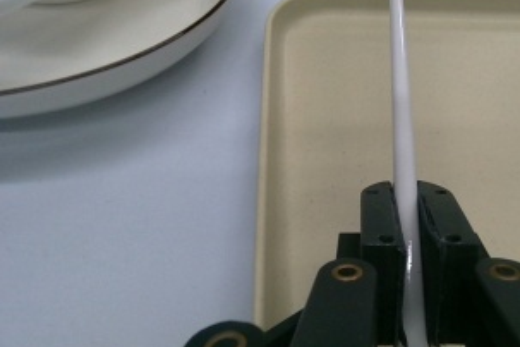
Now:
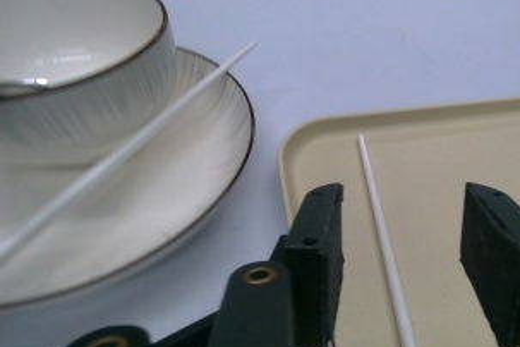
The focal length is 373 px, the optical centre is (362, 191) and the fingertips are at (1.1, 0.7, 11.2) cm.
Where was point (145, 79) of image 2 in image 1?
out of view
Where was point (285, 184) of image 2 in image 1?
[269, 60]
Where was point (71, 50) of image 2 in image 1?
out of view
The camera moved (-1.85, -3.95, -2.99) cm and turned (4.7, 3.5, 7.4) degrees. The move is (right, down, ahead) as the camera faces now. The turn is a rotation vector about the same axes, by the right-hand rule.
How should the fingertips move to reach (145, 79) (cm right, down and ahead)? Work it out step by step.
Same point in image 1: out of view, so can't triangulate
Depth ~ 16.8 cm
Right of the camera = (x - centre x) * depth / focal length = (145 - 362) * 16.8 / 373 = -9.8 cm
Down from the camera = (y - centre y) * depth / focal length = (79 - 191) * 16.8 / 373 = -5.0 cm
From the fingertips = (right, down, depth) - fingertips = (-9.8, -5.0, 16.8) - (1.1, 0.7, 11.2) = (-10.9, -5.7, 5.6) cm
Is that point where the fingertips would close? no
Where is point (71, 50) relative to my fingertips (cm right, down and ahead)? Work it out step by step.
Same point in image 1: out of view, so can't triangulate
Depth ~ 20.8 cm
Right of the camera ~ -16.4 cm
Down from the camera ~ -8.0 cm
From the fingertips = (right, down, depth) - fingertips = (-16.4, -8.0, 20.8) - (1.1, 0.7, 11.2) = (-17.5, -8.7, 9.6) cm
Is that point where the fingertips would close? no
